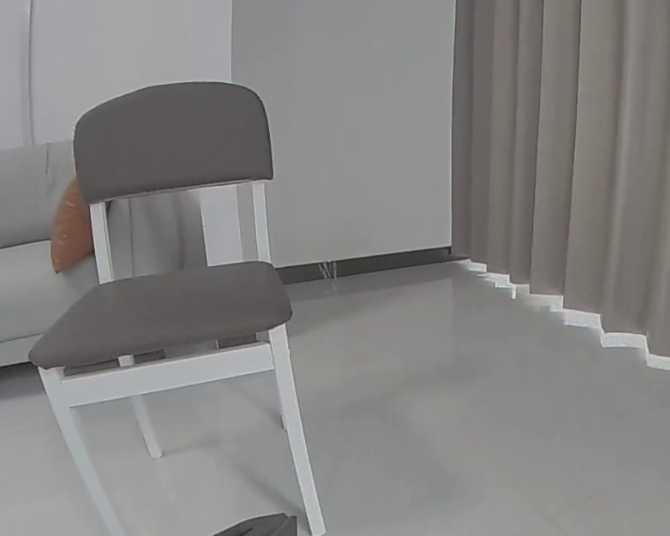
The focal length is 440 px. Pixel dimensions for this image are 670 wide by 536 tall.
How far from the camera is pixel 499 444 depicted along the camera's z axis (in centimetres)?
91.7

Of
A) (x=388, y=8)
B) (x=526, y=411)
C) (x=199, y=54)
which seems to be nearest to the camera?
(x=526, y=411)

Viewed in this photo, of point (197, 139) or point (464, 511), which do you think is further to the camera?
point (197, 139)

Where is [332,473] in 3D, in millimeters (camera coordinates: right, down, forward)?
(-25, 441, 925)

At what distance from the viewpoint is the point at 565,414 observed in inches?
38.46

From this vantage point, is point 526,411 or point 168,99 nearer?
point 168,99

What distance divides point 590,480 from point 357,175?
183.0 cm

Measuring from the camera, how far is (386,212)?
2349 millimetres

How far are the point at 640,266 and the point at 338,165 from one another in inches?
59.10

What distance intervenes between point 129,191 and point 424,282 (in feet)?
5.183

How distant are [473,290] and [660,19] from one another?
1.377 metres

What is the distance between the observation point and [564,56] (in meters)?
1.452

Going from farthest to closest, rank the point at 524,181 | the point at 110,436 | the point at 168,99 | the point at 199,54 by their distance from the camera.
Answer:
the point at 524,181, the point at 199,54, the point at 110,436, the point at 168,99

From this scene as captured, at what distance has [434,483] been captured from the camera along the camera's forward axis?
2.755 ft

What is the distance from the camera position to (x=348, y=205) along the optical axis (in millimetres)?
2300

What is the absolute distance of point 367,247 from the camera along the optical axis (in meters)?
2.376

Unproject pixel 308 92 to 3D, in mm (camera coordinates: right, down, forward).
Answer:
(-159, -835, 2141)

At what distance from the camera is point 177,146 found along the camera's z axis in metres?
0.897

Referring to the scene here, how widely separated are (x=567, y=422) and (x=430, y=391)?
15.53 inches

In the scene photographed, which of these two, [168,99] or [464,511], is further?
[168,99]

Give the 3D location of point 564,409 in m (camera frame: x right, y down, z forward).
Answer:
(0.575, 0.371, 1.000)

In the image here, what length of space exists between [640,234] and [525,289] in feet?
2.563

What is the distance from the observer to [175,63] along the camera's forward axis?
4.822 feet
